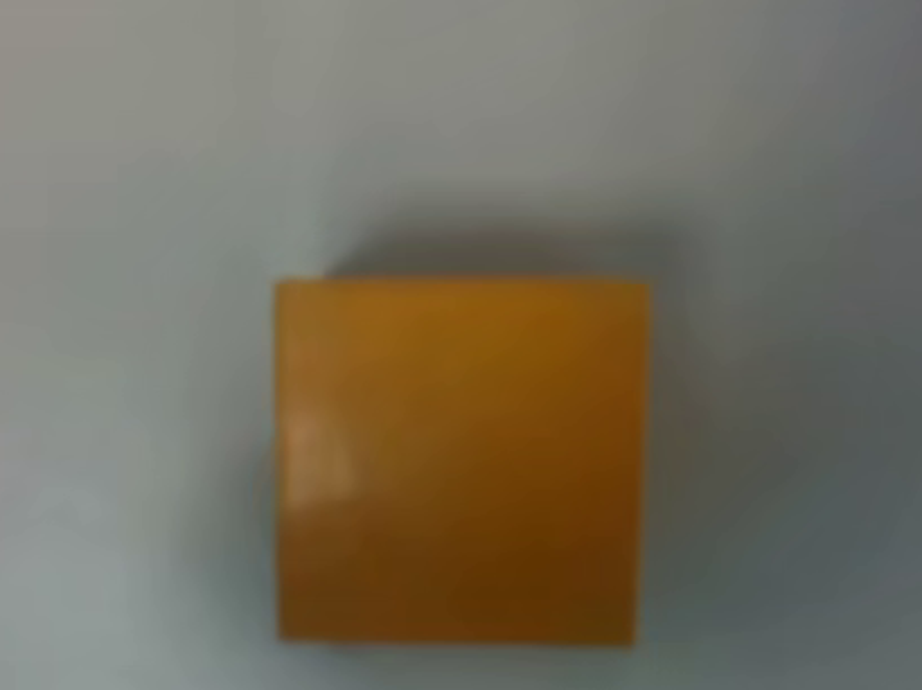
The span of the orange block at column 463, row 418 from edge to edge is 4.2 cm.
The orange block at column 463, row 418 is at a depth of 15.7 cm.
